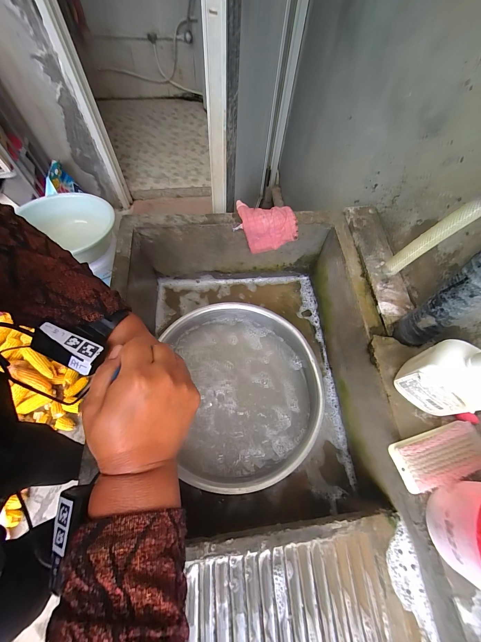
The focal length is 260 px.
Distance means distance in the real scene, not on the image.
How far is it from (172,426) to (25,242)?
0.243 metres

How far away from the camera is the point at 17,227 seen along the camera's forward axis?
0.264m

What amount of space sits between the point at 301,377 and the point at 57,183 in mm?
1308

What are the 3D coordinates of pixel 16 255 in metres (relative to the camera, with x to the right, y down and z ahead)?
(-0.226, -0.066, 0.259)

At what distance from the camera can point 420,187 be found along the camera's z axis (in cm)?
45.9

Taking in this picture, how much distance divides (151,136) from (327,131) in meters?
1.316

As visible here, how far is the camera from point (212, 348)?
1.999 feet

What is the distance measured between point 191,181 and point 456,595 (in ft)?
5.689

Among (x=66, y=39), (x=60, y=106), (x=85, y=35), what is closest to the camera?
(x=66, y=39)

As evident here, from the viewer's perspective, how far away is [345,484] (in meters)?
0.558

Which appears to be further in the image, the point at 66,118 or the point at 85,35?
the point at 85,35

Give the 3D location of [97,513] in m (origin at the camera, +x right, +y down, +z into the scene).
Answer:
(-0.106, 0.142, 0.190)

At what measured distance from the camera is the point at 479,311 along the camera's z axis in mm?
375

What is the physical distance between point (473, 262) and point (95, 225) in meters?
1.212

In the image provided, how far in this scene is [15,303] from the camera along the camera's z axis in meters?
0.263

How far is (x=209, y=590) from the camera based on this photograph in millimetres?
335

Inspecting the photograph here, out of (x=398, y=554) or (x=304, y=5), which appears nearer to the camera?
(x=398, y=554)

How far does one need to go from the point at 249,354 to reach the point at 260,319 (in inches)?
3.73

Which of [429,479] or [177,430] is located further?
[429,479]

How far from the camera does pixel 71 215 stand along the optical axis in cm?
104.3

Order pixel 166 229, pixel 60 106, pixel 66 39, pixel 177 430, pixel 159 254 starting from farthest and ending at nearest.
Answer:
pixel 60 106
pixel 66 39
pixel 159 254
pixel 166 229
pixel 177 430

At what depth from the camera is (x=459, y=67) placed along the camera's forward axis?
37.8 centimetres

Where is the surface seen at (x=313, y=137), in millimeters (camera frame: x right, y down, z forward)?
(294, -732, 1027)
